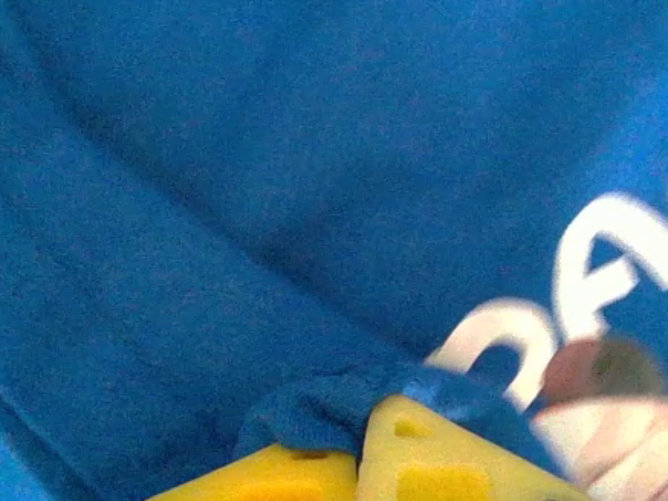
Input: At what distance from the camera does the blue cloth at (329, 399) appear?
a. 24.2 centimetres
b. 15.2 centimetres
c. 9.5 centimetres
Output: c. 9.5 centimetres
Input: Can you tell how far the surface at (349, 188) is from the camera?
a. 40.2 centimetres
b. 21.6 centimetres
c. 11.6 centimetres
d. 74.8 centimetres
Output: c. 11.6 centimetres
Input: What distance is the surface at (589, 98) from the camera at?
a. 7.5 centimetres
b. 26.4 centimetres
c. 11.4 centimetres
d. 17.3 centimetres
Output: c. 11.4 centimetres
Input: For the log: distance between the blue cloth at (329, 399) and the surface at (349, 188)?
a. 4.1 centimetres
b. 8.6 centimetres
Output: a. 4.1 centimetres
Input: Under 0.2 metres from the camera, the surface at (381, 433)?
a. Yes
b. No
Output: a. Yes
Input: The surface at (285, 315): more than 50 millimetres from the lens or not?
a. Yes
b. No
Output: a. Yes
